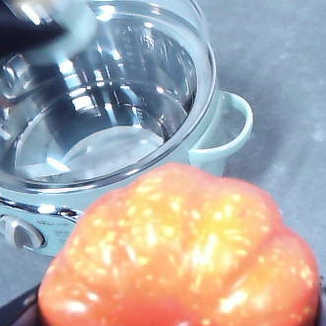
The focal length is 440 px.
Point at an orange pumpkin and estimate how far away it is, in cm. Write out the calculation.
Location: (183, 289)
Edges: (38, 301), (317, 301)
Apparent size = 317 - 38 = 279 px
True size ≈ 6.5 cm
Distance = focal length × true size / apparent size = 440 × 6.5 / 279 = 10.3 cm
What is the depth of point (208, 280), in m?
0.099
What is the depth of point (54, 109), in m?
0.503
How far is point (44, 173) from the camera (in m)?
0.479
